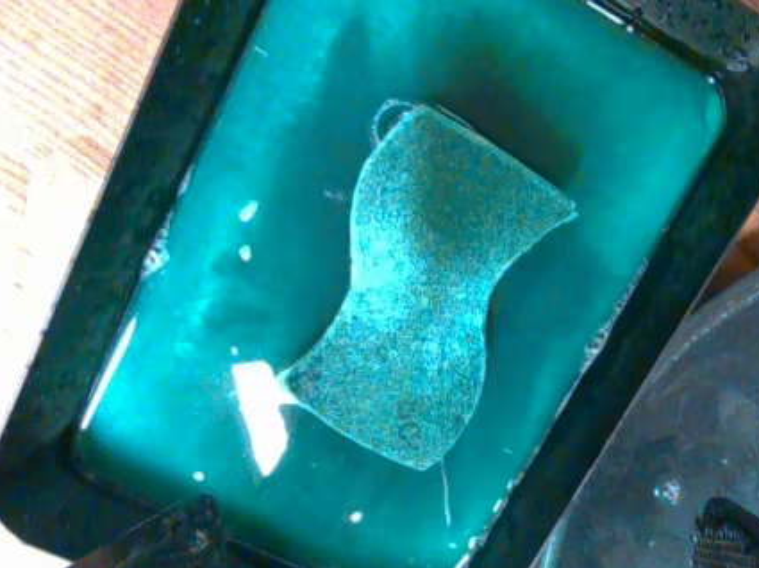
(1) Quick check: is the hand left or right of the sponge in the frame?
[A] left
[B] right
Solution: [B] right
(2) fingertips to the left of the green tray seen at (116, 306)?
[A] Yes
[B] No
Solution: [B] No
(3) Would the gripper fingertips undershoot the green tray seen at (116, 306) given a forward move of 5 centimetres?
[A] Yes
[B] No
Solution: [A] Yes
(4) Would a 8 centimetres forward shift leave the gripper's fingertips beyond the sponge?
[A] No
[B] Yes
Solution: [A] No
